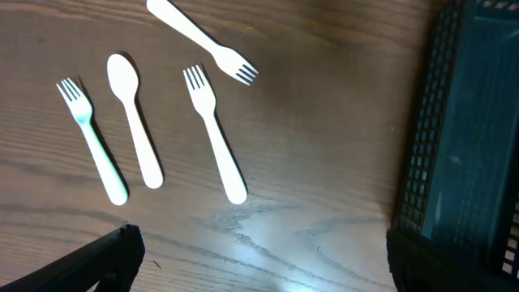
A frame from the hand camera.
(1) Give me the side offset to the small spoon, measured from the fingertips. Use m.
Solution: 0.151 meters to the left
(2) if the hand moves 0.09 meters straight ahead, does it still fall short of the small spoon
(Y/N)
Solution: Y
